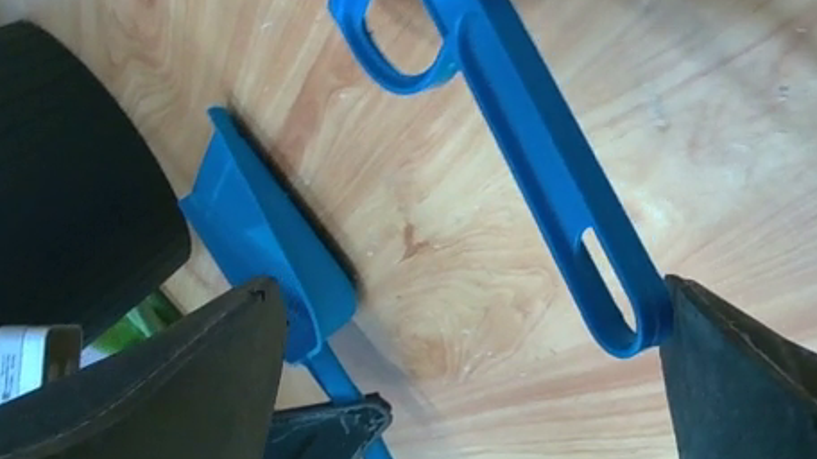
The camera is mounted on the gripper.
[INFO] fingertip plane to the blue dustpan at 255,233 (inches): 4.9
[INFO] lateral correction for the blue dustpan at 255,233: left
